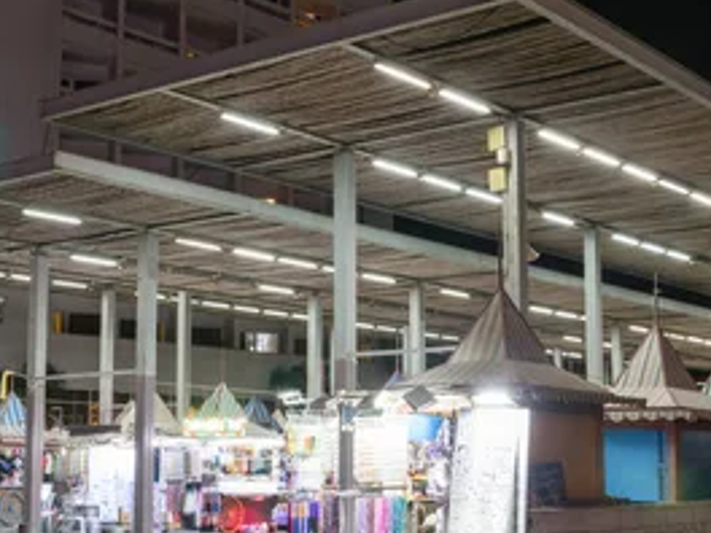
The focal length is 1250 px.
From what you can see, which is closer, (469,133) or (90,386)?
(469,133)

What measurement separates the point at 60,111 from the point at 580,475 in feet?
30.6

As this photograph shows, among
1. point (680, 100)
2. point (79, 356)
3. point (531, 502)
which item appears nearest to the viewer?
point (531, 502)

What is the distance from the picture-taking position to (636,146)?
20.6 metres

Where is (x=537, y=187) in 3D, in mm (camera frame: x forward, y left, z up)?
(23346, -3402, 1482)

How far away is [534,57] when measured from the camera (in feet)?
53.7

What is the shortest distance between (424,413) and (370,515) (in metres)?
2.61

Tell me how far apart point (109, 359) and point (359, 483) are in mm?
14544

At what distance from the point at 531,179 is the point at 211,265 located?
9.18 metres

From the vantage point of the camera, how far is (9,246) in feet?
82.4

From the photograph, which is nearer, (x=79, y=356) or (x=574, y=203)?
(x=574, y=203)

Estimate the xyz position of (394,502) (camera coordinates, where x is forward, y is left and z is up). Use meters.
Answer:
(19.06, -0.60, -3.62)

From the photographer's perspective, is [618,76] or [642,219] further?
[642,219]

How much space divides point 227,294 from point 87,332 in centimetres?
1437

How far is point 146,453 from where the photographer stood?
22.1 metres

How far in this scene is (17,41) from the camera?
1752 inches

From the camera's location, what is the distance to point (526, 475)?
1462 cm

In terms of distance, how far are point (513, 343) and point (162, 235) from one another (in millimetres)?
9620

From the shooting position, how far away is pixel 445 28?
15240mm

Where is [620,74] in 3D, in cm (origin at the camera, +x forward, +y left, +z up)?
(1703, -361, 262)

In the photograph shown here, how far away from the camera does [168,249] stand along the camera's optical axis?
26805 mm

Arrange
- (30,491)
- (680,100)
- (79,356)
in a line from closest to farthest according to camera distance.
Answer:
(680,100), (30,491), (79,356)

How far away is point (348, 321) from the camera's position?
20.1 meters
